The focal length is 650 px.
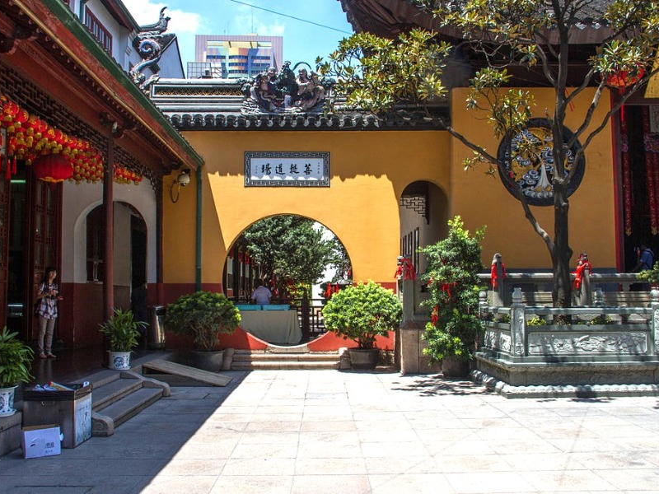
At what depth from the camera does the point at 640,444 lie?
17.2 feet

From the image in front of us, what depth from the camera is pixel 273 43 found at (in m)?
72.0

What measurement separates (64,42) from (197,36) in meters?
72.2

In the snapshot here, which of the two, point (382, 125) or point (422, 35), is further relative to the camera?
point (382, 125)

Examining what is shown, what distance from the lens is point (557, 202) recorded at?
8.27 m

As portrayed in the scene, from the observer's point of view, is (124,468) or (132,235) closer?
(124,468)

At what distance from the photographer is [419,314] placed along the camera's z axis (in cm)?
991

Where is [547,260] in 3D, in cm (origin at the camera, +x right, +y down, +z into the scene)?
(350, 22, 1051)

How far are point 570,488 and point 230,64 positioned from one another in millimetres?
68901

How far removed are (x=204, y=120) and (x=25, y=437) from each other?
7.09 meters

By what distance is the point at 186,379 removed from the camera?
8680 mm

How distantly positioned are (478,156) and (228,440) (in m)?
5.56

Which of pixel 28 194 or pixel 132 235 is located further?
pixel 132 235

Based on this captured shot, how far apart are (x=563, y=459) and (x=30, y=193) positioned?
7.75 m

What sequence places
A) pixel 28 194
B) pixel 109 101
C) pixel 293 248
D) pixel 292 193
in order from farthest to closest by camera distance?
pixel 293 248 > pixel 292 193 > pixel 28 194 > pixel 109 101

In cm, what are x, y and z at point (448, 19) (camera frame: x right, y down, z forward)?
(147, -282, 806)

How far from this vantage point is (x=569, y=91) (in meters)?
10.6

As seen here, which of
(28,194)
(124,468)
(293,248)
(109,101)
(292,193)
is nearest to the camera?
(124,468)

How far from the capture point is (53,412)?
16.7ft

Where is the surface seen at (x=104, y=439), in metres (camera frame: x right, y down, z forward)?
(-1.92, 1.64, 5.50)

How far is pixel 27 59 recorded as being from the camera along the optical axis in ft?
18.9

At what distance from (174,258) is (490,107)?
5837 millimetres

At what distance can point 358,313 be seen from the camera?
389 inches
